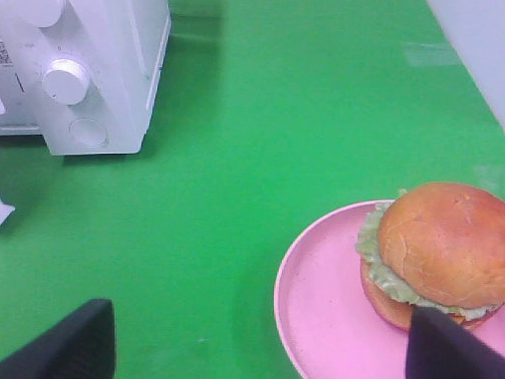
in-plane offset from the gripper axis to the white knob @ [65, 81]: left 0.164 m, up 0.020 m
sensor-to-pink plate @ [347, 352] distance: 0.366 m
horizontal and vertical end effector correction for the pink plate: right 0.063 m, down 0.157 m
